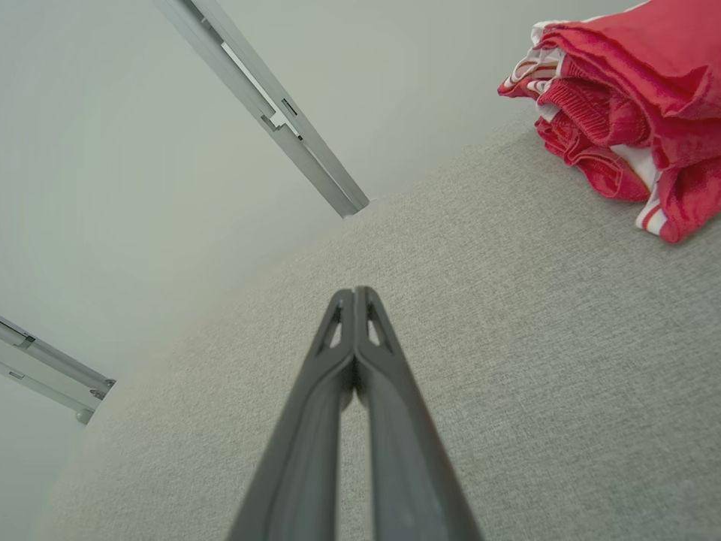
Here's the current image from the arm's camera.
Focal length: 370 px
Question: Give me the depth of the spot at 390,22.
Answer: 595 mm.

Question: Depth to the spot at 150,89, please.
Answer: 650 mm.

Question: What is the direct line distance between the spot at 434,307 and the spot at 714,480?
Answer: 164 mm.

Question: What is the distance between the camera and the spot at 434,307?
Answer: 273 mm.

